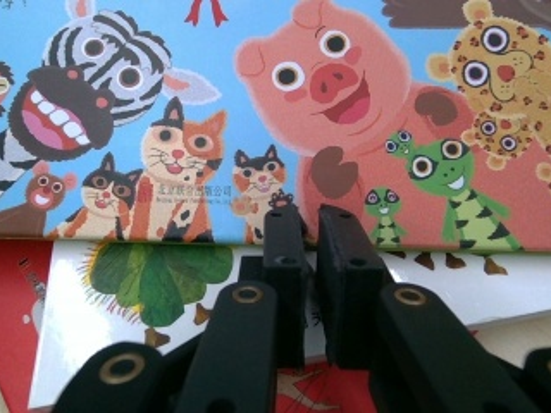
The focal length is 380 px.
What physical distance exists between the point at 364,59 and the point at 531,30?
49 mm

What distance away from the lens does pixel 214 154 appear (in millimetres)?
99

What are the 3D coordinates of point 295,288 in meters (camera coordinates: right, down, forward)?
(0.004, 0.015, 0.068)

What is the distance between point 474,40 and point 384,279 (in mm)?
78

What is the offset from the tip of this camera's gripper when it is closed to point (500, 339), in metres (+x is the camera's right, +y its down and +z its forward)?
(0.066, 0.037, 0.010)

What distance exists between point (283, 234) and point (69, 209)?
0.058m

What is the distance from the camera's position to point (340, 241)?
7.7cm

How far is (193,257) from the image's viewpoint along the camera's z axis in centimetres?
10.1

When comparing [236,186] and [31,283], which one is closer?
[236,186]

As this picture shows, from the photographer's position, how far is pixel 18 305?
0.121m

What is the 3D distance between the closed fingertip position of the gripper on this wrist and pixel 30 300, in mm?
92

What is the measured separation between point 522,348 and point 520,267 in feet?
0.113

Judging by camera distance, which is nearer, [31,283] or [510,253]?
[510,253]

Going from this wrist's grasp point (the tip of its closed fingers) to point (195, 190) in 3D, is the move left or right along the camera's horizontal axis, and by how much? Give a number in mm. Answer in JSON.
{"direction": "left", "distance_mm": 28}

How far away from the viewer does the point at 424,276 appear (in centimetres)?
9.9

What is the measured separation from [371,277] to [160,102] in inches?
2.80

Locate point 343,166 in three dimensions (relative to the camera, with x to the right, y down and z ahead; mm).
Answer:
(18, -11, 99)

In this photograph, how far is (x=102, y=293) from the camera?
10.6 cm

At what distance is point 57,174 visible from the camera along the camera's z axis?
0.323 ft

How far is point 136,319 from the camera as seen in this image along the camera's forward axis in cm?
10.2

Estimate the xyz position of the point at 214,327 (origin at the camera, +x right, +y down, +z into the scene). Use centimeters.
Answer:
(-0.9, 1.8, 5.5)

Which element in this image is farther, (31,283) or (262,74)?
(31,283)

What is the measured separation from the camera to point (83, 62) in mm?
102

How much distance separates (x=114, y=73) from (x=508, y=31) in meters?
0.110

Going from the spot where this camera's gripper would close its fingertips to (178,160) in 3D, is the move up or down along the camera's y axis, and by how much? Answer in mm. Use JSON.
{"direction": "up", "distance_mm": 19}
